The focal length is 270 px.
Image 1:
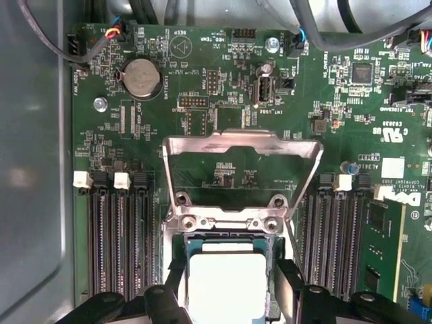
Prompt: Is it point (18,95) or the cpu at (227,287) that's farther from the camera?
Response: The cpu at (227,287).

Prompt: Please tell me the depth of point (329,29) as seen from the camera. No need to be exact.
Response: 16 centimeters.

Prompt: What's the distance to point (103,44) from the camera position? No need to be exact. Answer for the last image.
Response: 13 centimeters.

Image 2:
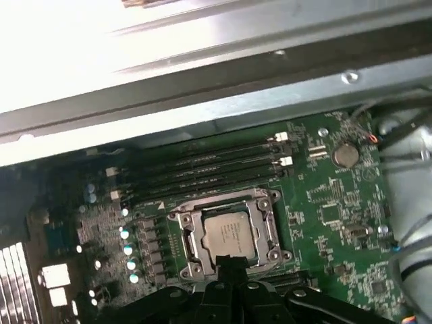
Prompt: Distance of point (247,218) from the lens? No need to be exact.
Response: 24 centimeters.

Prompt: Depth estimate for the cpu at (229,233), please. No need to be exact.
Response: 24 centimeters.

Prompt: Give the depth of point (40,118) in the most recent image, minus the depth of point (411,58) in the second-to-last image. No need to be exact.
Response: -6 centimeters.

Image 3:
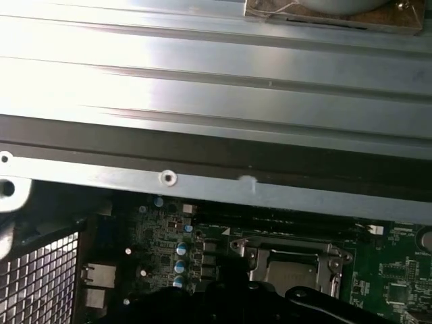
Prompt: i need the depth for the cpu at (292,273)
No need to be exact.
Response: 22 centimeters.

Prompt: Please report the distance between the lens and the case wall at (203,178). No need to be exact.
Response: 8 centimeters.

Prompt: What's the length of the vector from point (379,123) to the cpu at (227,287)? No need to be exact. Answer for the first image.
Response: 13 centimeters.

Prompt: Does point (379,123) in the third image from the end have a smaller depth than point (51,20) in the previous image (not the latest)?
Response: Yes.

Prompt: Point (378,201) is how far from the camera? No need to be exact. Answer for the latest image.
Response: 8 centimeters.

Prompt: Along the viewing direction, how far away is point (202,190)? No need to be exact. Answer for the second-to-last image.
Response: 24 centimeters.

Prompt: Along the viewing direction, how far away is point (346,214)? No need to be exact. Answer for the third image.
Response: 8 centimeters.

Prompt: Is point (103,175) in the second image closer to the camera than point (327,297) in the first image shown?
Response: No.

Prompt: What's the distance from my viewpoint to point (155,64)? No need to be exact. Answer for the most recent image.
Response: 25 centimeters.

